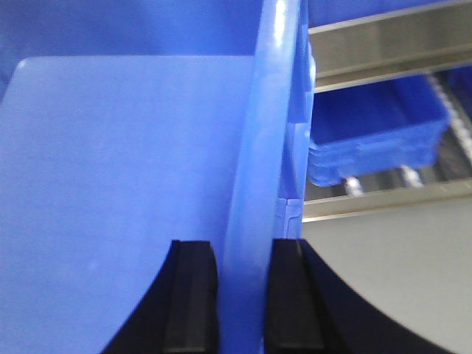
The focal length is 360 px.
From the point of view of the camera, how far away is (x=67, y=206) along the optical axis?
0.308 m

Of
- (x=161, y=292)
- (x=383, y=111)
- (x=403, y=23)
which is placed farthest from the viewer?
(x=383, y=111)

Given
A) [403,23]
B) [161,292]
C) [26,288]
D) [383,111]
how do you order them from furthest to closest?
[383,111], [403,23], [26,288], [161,292]

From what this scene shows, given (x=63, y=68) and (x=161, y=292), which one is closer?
(x=161, y=292)

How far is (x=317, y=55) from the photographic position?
46.8cm

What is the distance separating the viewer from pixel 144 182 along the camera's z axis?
30.4 centimetres

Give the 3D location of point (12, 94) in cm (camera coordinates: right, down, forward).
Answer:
(-21.7, -6.8, 35.7)

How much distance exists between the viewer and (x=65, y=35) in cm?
33.8

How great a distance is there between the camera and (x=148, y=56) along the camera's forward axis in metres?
0.348

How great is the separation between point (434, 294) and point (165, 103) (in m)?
0.959

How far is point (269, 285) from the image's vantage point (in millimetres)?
94

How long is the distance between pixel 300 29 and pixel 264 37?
3.2 centimetres

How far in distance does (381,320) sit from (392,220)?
1.071 metres

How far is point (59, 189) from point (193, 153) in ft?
0.400

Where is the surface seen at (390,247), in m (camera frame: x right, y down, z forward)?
(0.430, 0.231, 1.004)

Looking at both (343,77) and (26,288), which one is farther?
(343,77)

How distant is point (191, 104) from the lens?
1.055 ft

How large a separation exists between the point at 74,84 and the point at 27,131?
62mm

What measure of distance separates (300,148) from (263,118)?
96 mm

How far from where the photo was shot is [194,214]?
11.11 inches

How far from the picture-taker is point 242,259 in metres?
0.102

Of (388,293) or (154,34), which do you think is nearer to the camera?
(154,34)

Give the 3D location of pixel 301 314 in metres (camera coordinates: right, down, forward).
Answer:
(0.016, 0.035, 0.085)
